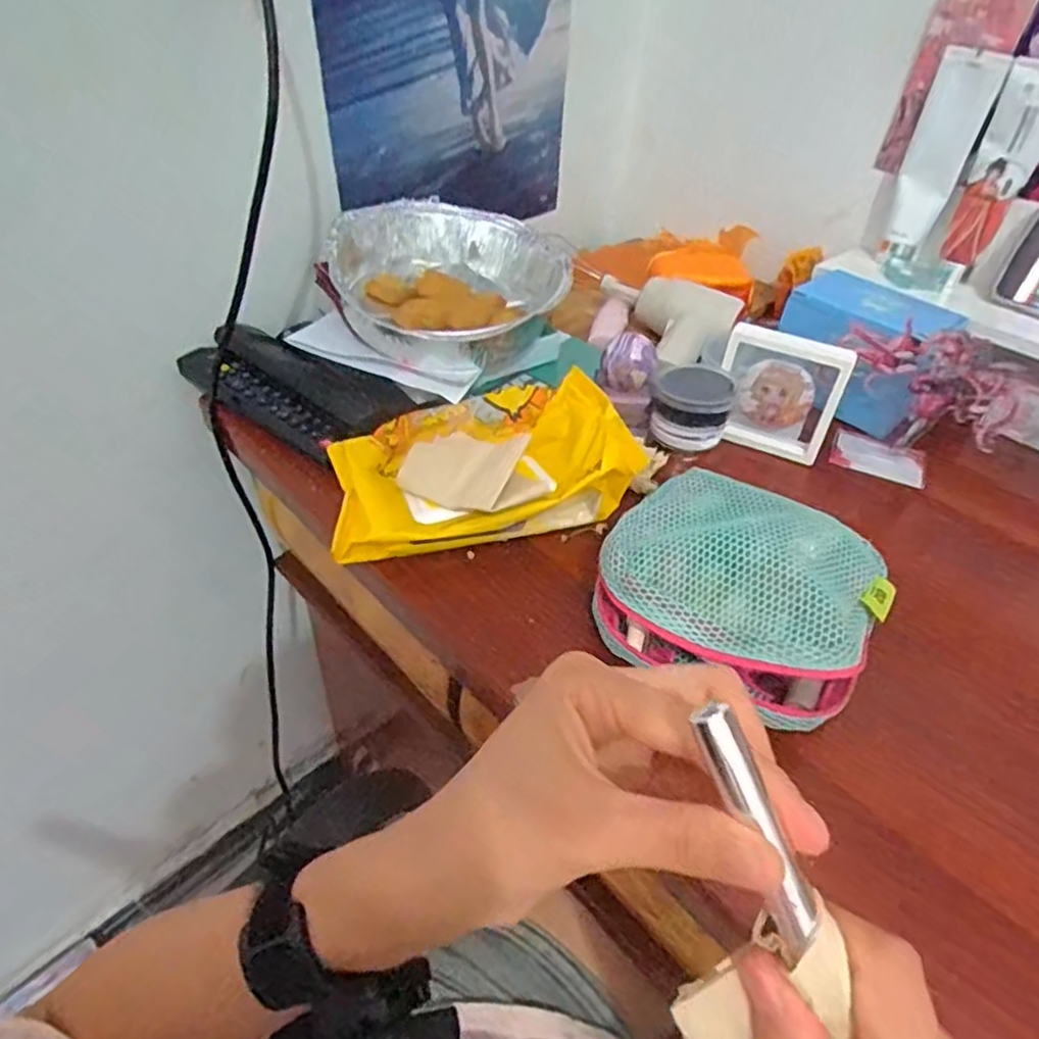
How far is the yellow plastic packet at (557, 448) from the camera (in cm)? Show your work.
Edges: (331, 553), (648, 454)
True size ≈ 22.4 cm
Apparent size = √((648 − 331)² + (553 − 454)²) = 332 px
Focal length ≈ 700 px
Depth = focal length × true size ÷ apparent size = 700 × 22.4 ÷ 332 = 47.2 cm
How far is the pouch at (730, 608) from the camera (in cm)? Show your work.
Edges: (604, 538), (866, 659)
True size ≈ 16.4 cm
Apparent size = √((866 − 604)² + (659 − 538)²) = 289 px
Depth = focal length × true size ÷ apparent size = 700 × 16.4 ÷ 289 = 39.7 cm
